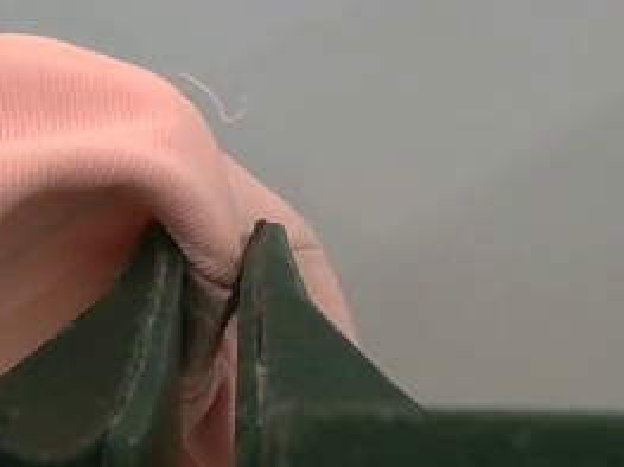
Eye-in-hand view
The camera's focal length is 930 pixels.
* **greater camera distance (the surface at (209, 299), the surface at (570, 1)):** the surface at (570, 1)
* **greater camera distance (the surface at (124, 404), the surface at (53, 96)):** the surface at (53, 96)
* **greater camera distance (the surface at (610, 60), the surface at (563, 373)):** the surface at (563, 373)
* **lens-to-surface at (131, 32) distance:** 65.5 cm
